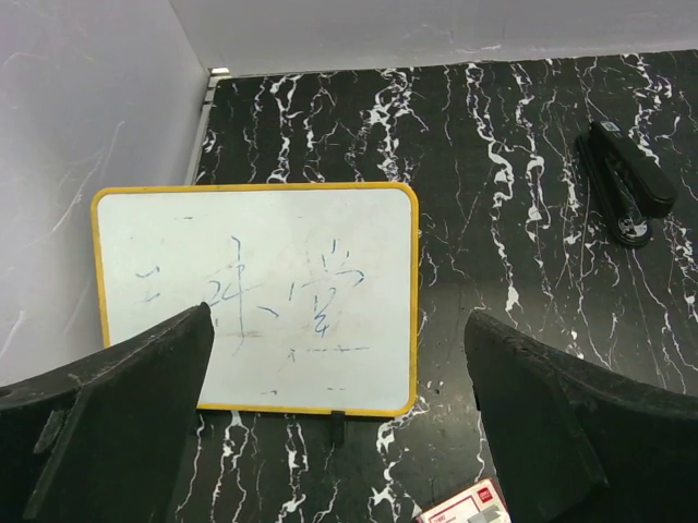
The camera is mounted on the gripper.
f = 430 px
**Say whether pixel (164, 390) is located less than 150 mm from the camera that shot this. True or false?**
true

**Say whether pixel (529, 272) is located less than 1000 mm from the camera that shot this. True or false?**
true

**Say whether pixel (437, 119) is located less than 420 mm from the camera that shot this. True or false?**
false

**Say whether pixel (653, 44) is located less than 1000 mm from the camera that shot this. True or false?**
true

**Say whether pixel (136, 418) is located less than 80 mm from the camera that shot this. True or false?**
false

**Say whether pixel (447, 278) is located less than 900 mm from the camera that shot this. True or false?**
true

